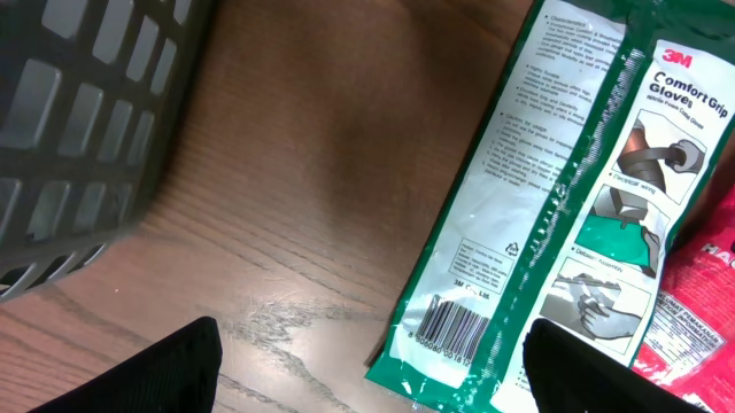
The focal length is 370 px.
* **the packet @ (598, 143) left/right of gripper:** Right
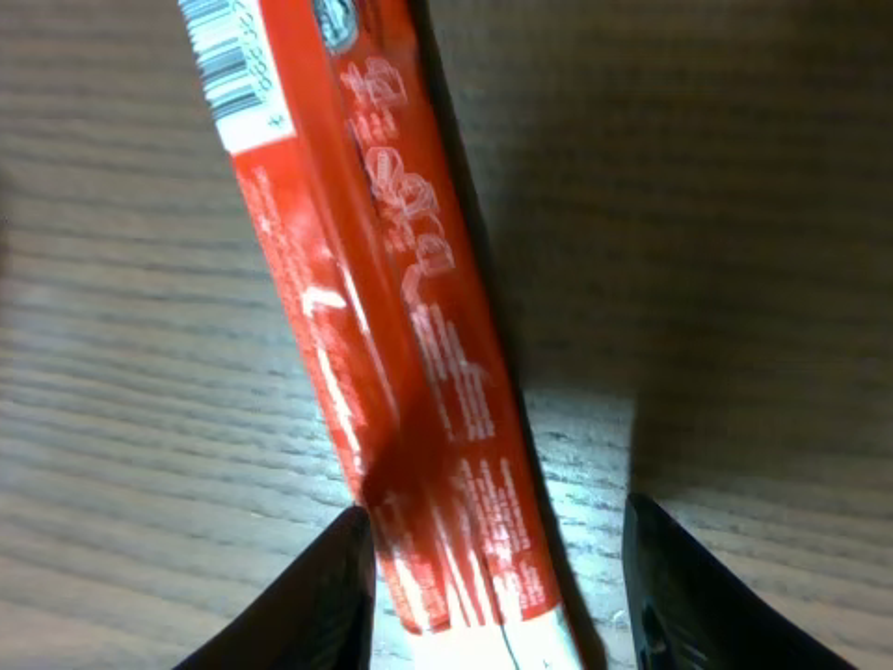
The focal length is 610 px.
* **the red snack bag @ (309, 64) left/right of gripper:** Left
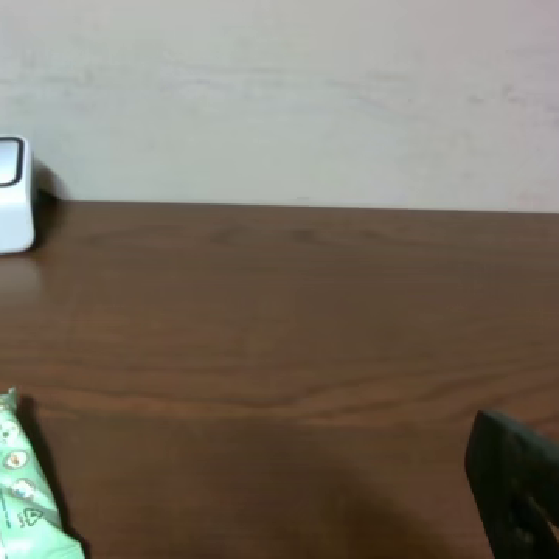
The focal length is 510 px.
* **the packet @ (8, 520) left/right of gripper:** Left
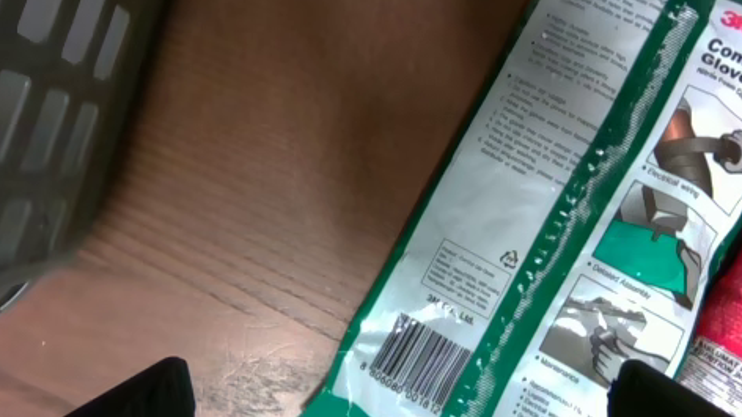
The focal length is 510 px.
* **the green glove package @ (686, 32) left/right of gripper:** Right
